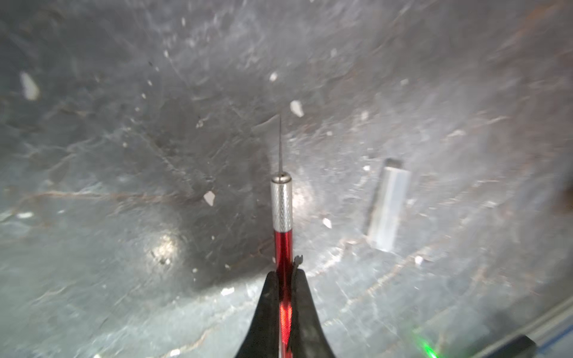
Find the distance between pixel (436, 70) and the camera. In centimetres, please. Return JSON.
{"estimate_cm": 9.4}
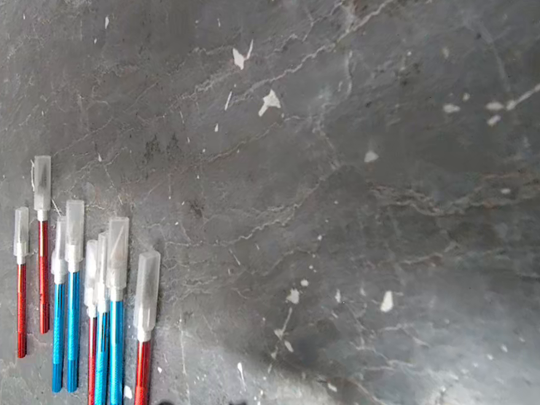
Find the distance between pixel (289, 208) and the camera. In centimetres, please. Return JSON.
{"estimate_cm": 16.7}
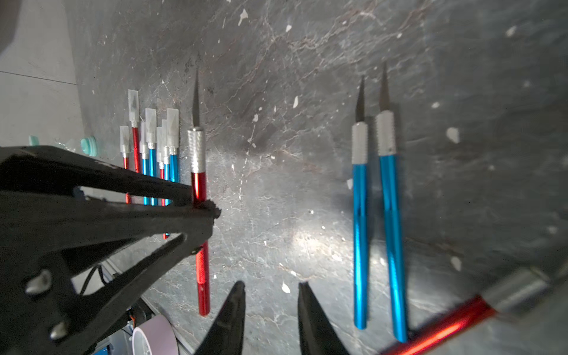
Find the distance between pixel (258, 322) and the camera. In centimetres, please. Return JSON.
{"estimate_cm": 18.9}
